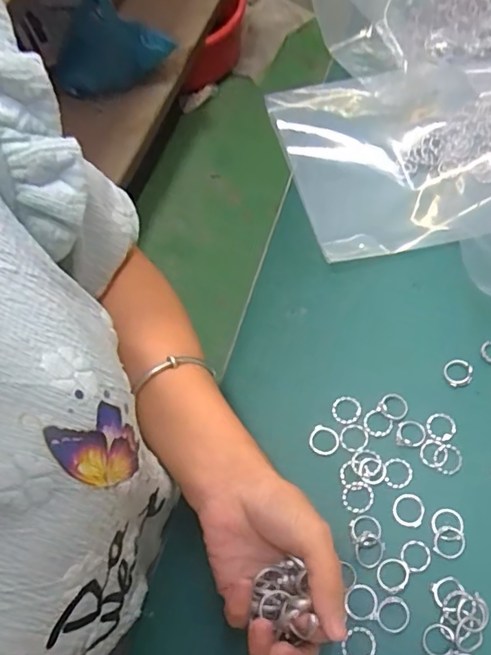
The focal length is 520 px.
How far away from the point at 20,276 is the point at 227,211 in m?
1.368

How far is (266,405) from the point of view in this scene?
39.8 centimetres

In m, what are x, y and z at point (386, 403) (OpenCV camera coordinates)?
(0.111, 0.061, 0.384)

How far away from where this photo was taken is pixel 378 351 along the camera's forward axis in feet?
1.352

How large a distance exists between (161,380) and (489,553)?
0.249 meters

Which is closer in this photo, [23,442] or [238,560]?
[23,442]

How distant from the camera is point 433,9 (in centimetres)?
59.9

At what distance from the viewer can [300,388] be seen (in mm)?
404

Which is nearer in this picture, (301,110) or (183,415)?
(183,415)

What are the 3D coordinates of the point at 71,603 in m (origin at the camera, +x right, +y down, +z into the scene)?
(-0.072, 0.121, 0.227)

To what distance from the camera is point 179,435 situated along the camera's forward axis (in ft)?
1.075

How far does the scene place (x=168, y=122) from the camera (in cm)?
173.3

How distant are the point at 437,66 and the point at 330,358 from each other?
33.2 cm

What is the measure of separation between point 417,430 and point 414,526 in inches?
2.85

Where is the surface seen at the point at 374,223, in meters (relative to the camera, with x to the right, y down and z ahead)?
(0.120, -0.088, 0.468)

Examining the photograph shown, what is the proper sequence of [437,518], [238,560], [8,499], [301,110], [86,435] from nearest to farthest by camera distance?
[8,499] < [86,435] < [238,560] < [437,518] < [301,110]

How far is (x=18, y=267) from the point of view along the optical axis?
0.232 meters

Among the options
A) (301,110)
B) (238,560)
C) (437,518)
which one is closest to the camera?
(238,560)

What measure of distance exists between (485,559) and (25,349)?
0.988 feet

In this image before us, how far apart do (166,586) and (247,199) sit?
1317mm

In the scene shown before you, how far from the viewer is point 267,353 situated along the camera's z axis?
422 millimetres

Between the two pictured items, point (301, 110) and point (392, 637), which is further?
point (301, 110)

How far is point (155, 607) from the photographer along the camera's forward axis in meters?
0.339
